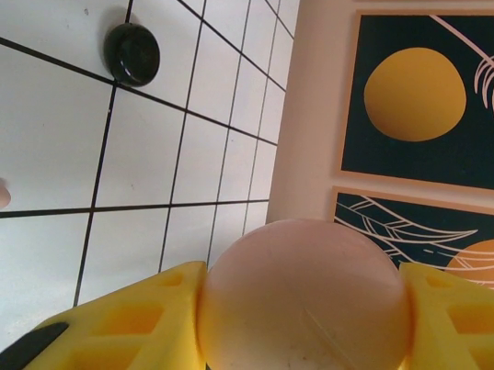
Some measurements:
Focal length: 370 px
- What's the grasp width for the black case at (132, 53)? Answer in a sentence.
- A gripper closing on the black case at (132, 53) needs an opening of about 1.7 in.
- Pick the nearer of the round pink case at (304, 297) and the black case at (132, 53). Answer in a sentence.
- Looking at the round pink case at (304, 297) and the black case at (132, 53), the camera sits closer to the round pink case.
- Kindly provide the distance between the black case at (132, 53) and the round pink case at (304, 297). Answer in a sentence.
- The Euclidean distance from the black case at (132, 53) to the round pink case at (304, 297) measures 10.1 in.
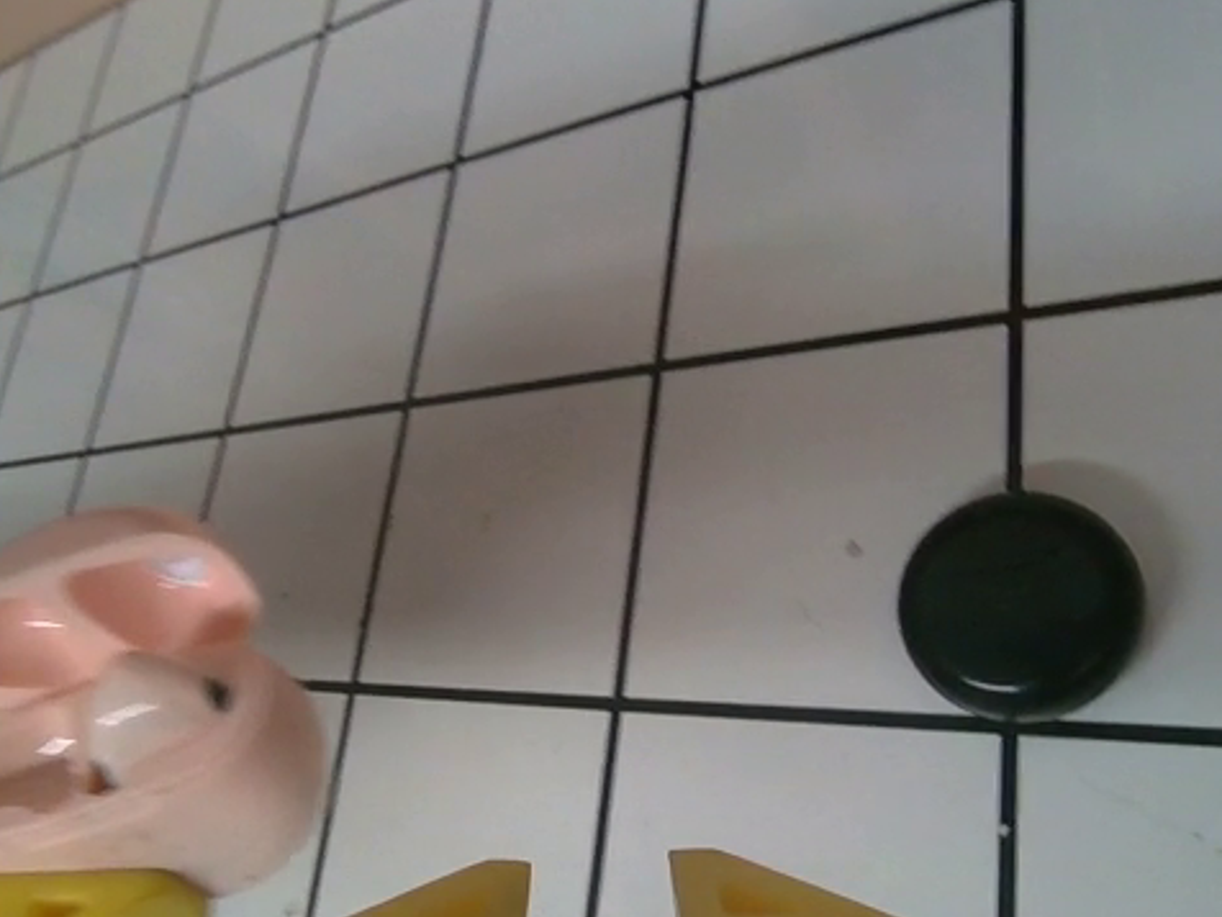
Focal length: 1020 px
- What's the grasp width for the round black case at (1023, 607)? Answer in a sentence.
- A gripper closing on the round black case at (1023, 607) needs an opening of about 1.9 in.
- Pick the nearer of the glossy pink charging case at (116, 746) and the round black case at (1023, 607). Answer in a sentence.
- Looking at the glossy pink charging case at (116, 746) and the round black case at (1023, 607), the camera sits closer to the glossy pink charging case.
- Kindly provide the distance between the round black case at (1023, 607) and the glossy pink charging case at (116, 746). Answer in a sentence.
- The Euclidean distance from the round black case at (1023, 607) to the glossy pink charging case at (116, 746) measures 6.8 in.
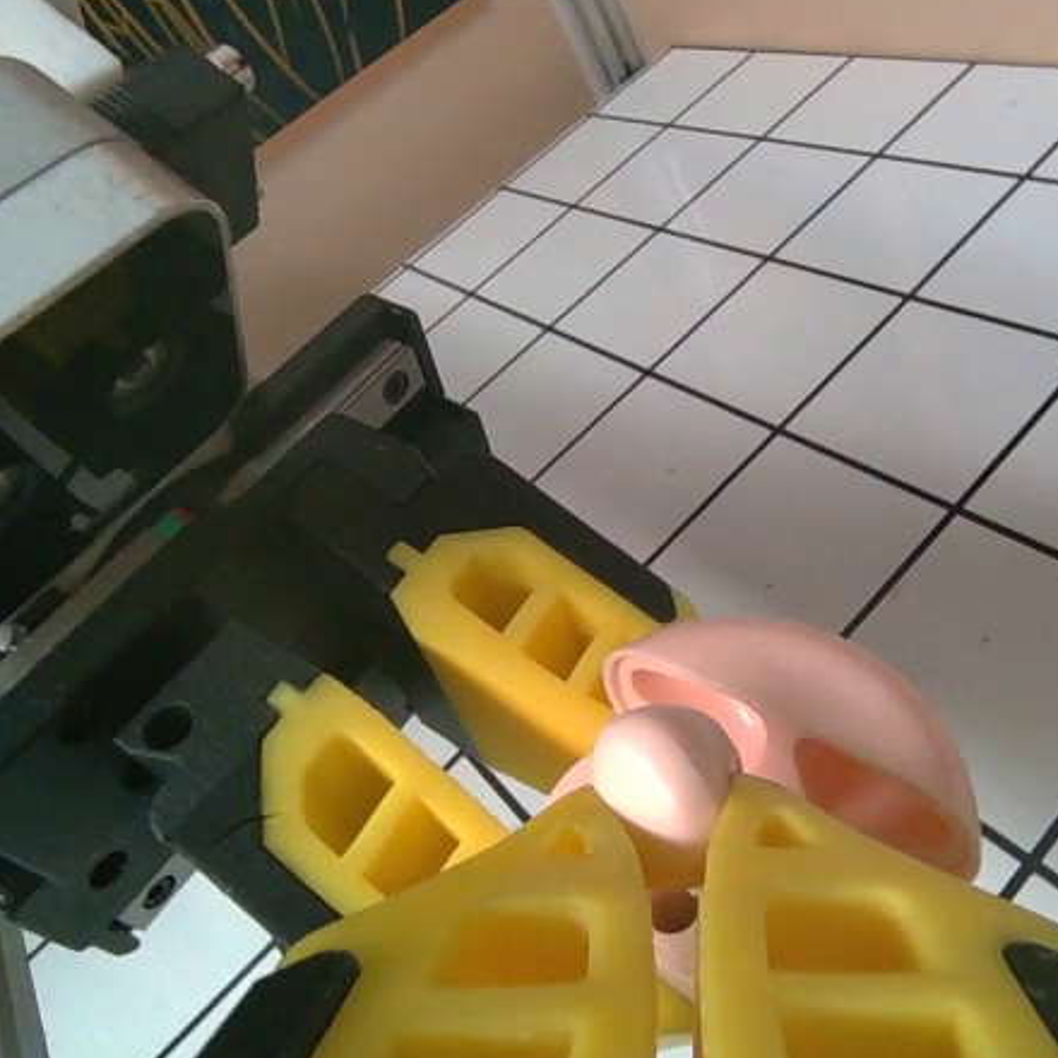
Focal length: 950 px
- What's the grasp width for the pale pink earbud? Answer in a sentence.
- A gripper closing on the pale pink earbud needs an opening of about 0.5 in.
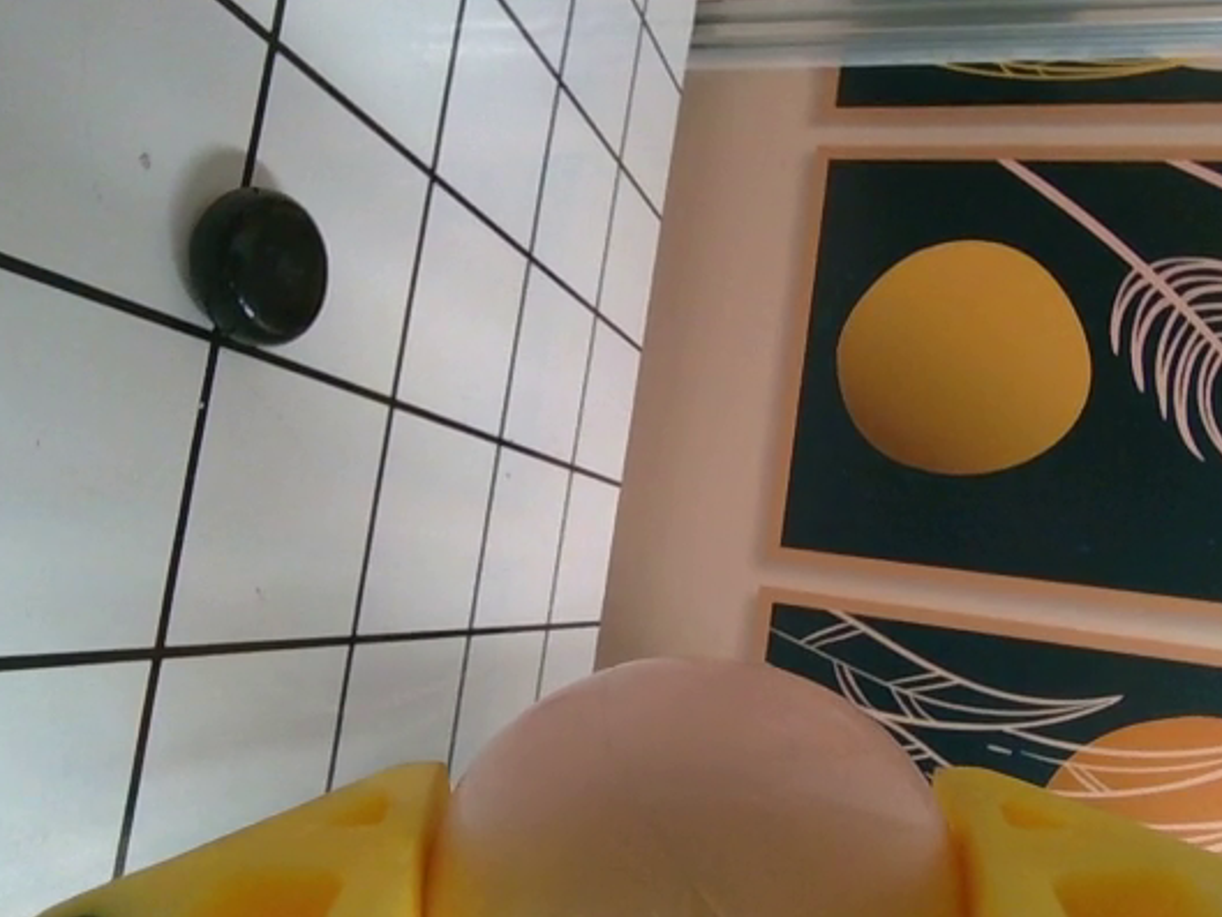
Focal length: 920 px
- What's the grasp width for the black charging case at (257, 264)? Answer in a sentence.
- A gripper closing on the black charging case at (257, 264) needs an opening of about 1.7 in.
